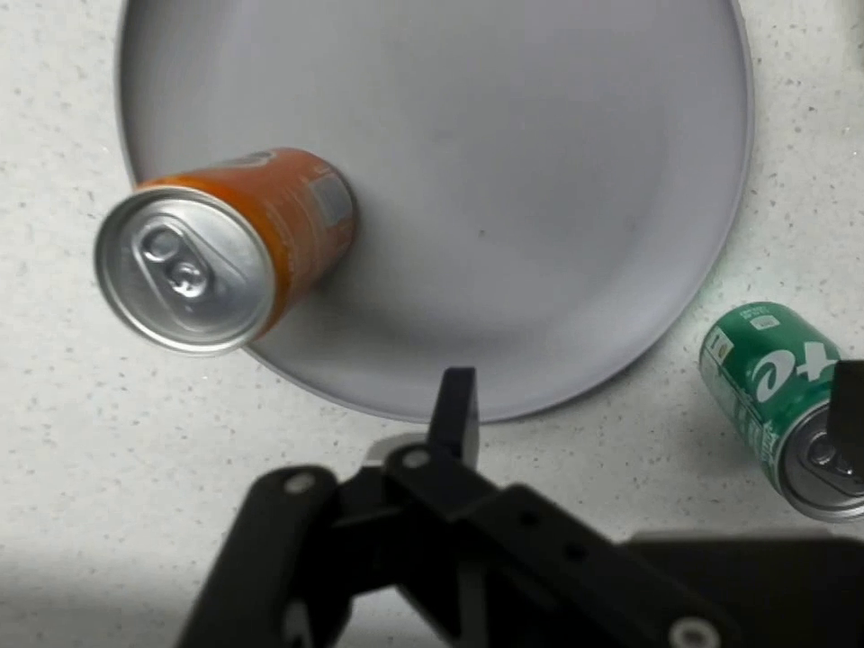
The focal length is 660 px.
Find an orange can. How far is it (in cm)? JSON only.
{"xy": [226, 235], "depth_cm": 19.9}
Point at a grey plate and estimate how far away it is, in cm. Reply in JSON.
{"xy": [530, 127], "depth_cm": 29.0}
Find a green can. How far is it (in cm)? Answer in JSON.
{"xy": [770, 358], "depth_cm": 26.9}
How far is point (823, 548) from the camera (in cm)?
9.6
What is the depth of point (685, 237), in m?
0.308
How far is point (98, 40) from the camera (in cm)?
27.0
